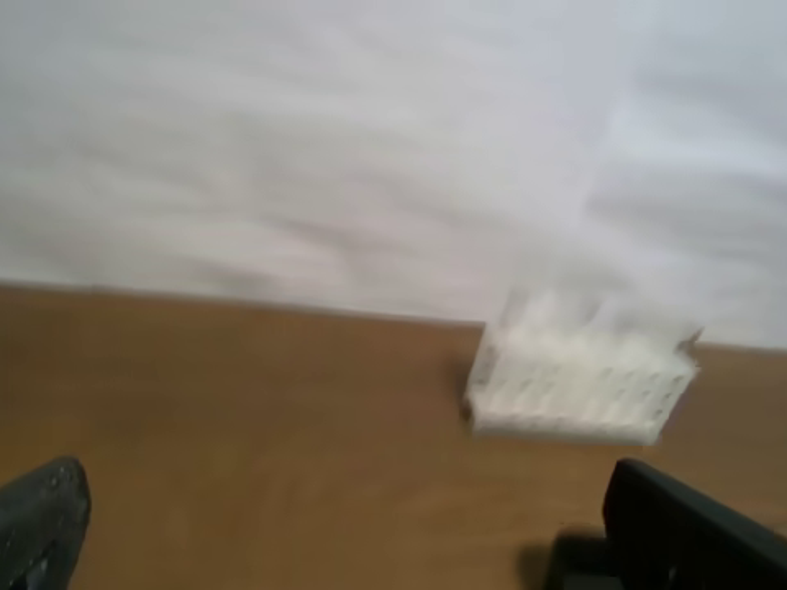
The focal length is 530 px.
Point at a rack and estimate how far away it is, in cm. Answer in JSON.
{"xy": [582, 385], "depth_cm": 47.2}
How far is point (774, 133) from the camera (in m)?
0.54
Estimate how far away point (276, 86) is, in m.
0.51
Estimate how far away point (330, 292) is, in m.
0.63
